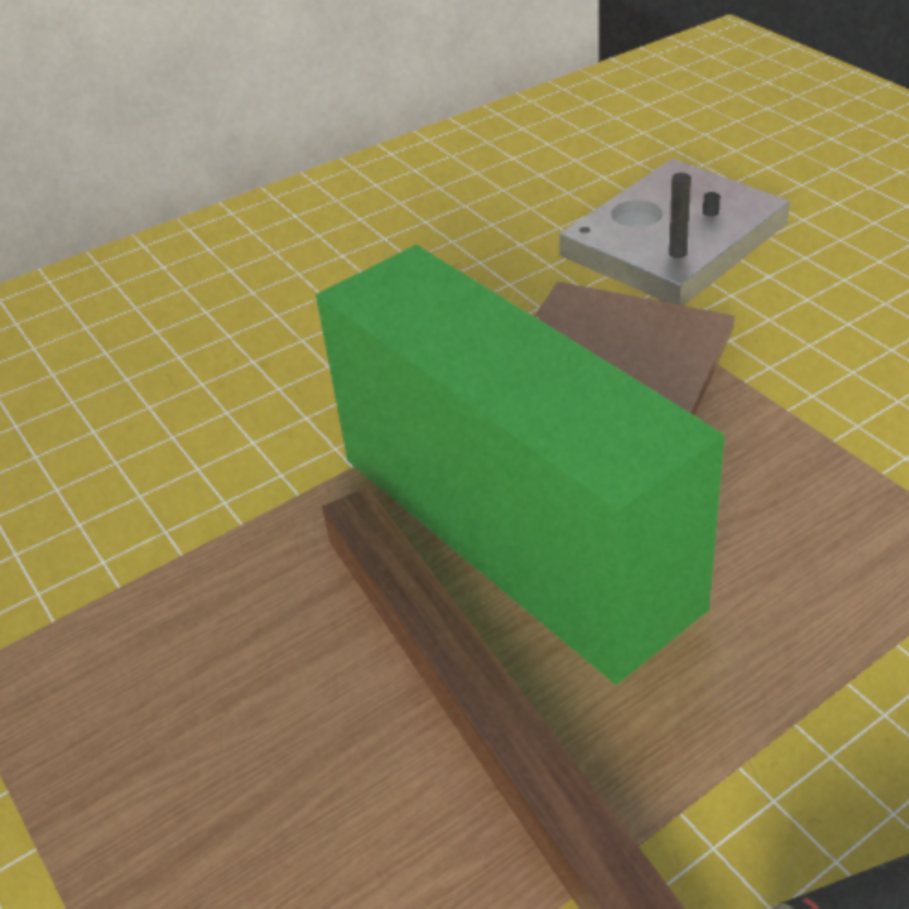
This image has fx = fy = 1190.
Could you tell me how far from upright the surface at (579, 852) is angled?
Approx. 89°
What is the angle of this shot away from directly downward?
Approx. 48°
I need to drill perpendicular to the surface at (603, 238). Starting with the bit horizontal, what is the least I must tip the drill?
Approx. 89°
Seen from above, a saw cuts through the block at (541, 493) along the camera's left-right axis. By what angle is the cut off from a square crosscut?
Approx. 35°
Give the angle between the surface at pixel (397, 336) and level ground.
Approx. 1°
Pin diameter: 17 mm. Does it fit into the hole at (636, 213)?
Yep
